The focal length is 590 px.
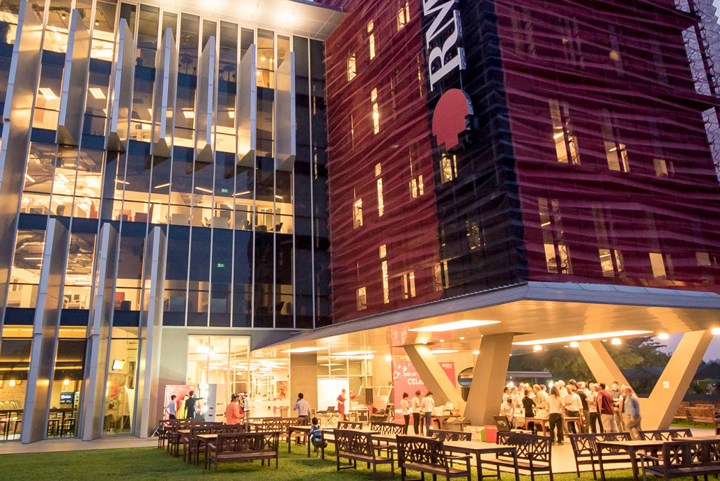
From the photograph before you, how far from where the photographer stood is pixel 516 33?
800 inches

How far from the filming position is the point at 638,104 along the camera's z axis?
22476mm

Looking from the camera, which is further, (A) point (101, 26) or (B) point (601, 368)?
(A) point (101, 26)

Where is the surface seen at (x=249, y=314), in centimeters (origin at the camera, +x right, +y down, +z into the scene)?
(-550, 345, 2917)

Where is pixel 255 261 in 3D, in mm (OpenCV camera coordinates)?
(-5349, 925, 29797)

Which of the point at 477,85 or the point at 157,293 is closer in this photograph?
the point at 477,85

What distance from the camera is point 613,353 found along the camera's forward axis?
250 feet

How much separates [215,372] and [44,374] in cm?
743

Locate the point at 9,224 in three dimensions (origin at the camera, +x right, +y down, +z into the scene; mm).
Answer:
(-15236, -692, 24491)

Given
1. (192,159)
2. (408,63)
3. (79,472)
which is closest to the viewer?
(79,472)

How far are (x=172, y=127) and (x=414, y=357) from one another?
54.6ft

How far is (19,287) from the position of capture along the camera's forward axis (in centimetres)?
2466

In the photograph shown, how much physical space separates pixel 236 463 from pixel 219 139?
18.1m

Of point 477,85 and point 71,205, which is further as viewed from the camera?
point 71,205

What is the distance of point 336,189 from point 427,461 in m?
19.9

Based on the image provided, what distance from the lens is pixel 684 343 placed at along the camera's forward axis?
19.7 meters

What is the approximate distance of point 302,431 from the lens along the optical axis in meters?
20.5

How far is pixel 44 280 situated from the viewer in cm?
2341

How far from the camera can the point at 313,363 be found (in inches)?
1209

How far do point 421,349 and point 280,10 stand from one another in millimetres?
19979

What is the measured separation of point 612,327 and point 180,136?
2102 cm

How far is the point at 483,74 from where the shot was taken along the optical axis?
19.6 meters

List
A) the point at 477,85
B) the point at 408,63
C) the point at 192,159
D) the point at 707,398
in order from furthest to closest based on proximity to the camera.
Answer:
the point at 707,398 > the point at 192,159 > the point at 408,63 > the point at 477,85
